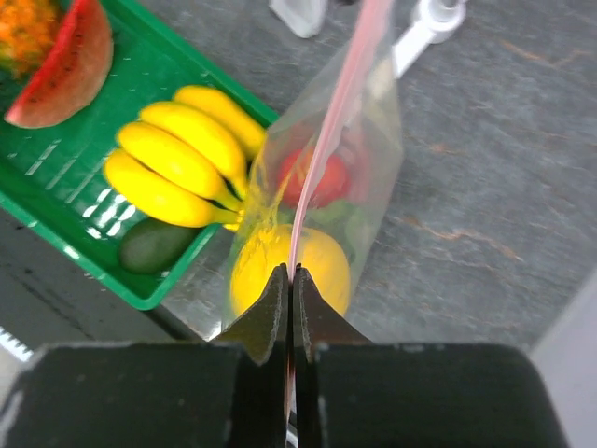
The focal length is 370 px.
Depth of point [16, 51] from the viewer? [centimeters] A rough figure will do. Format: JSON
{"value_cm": 35}
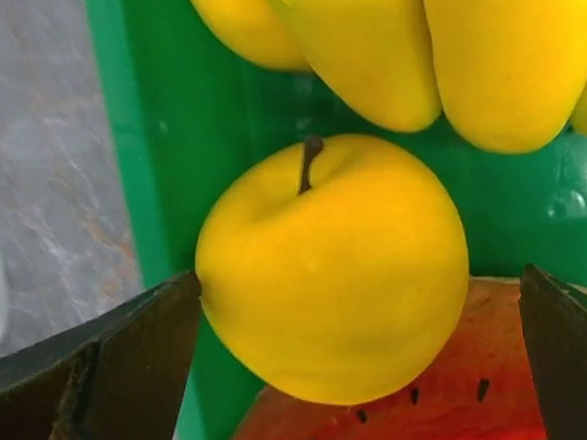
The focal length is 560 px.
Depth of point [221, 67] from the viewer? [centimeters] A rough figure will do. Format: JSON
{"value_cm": 18}
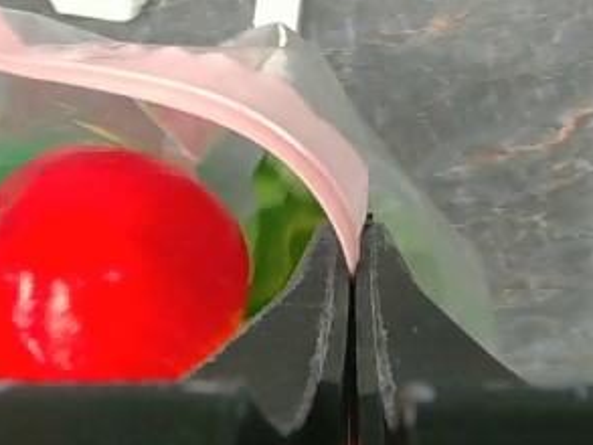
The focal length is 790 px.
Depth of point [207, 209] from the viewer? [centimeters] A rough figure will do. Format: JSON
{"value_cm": 21}
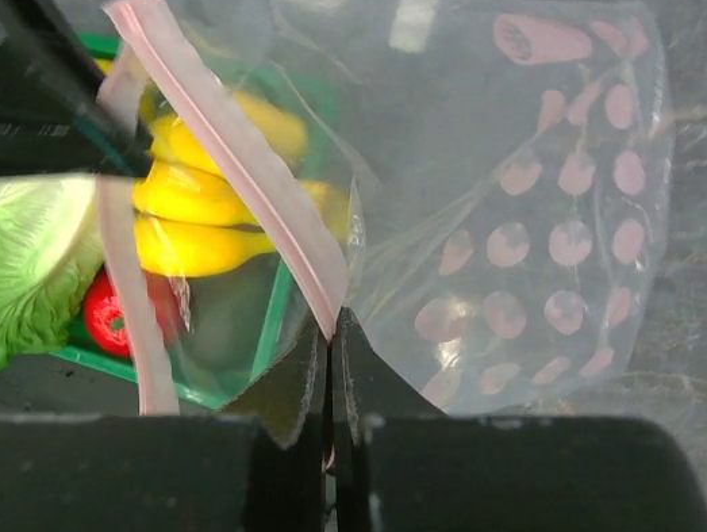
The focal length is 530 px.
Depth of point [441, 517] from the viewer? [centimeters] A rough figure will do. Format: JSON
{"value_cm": 3}
